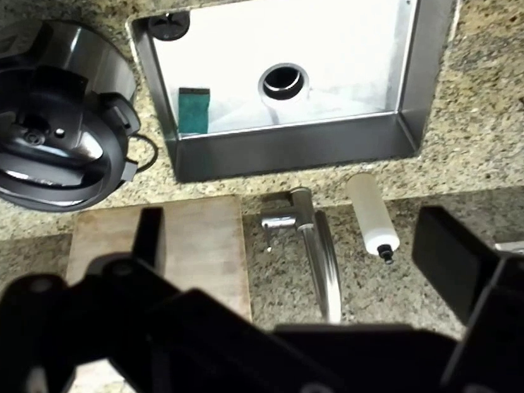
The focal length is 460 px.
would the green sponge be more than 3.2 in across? No
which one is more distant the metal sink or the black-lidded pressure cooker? The metal sink
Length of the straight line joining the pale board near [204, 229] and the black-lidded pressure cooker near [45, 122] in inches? 18.8 in
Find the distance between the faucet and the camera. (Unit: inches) 33.6 in
